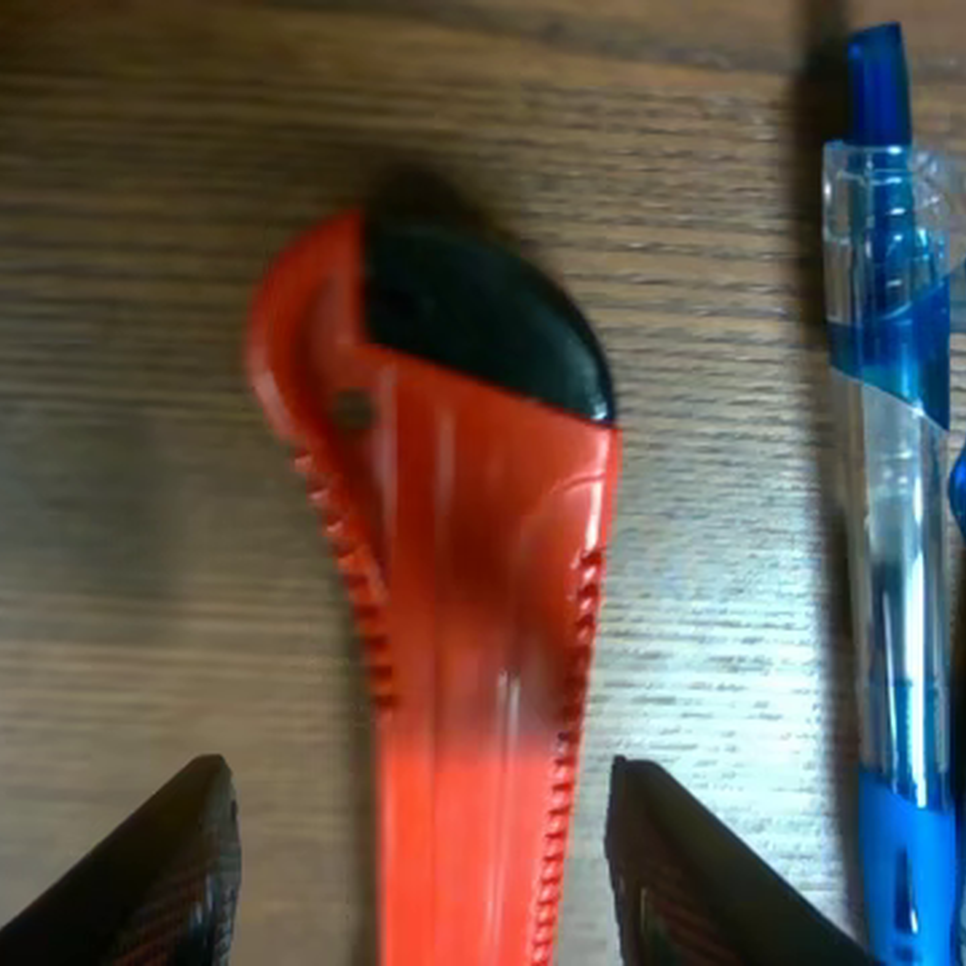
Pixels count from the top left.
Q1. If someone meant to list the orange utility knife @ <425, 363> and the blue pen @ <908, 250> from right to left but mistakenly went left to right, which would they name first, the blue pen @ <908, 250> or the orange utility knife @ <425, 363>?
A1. the orange utility knife

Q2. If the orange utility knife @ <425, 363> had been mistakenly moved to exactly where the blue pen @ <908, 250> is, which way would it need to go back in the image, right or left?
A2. left

